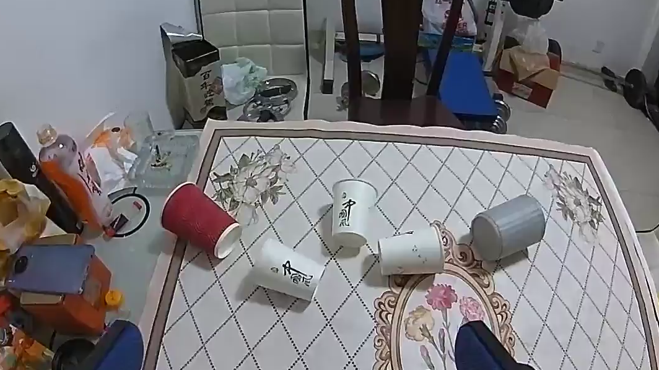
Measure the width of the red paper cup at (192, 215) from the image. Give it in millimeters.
Around 70 millimeters.
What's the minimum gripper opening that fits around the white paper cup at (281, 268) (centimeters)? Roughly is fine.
Around 6 centimeters.
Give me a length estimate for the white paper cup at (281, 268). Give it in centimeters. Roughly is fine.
Around 9 centimeters.
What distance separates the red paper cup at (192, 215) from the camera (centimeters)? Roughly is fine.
Around 54 centimeters.
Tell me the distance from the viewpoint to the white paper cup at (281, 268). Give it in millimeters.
Around 496 millimeters.
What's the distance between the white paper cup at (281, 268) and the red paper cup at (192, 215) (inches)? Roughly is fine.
Around 6 inches.
